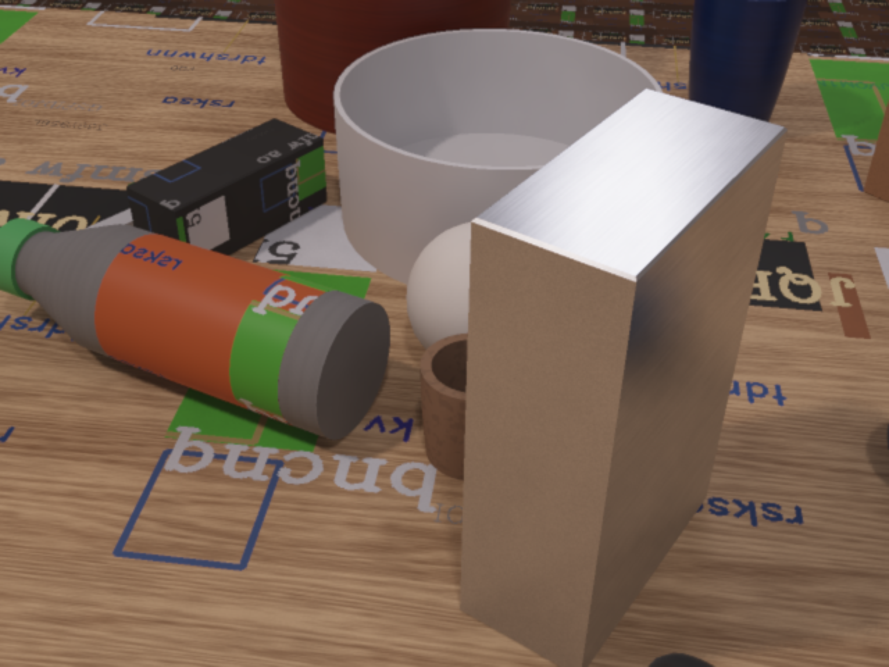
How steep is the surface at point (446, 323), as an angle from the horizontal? 77°
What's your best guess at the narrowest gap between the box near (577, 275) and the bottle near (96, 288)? 7.2 cm
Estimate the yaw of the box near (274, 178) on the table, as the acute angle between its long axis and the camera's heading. 39°
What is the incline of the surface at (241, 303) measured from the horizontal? 24°
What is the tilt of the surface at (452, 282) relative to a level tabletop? 49°
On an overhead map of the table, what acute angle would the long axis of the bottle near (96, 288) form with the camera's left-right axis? 27°
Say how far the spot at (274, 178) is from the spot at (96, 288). 11.7 cm
